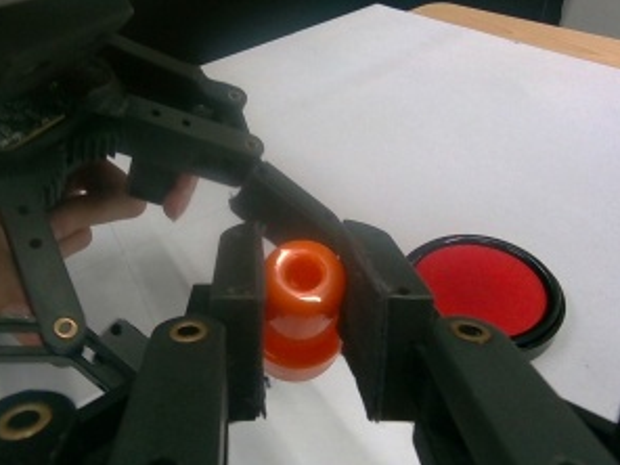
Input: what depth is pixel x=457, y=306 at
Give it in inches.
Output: 8 inches.
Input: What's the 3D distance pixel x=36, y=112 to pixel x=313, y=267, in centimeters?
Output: 9 centimeters.
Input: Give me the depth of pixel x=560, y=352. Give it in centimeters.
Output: 20 centimeters.
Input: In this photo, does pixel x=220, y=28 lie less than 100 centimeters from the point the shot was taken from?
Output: Yes.
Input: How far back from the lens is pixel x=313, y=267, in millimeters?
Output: 93 millimeters.
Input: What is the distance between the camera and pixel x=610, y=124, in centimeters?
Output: 32 centimeters.
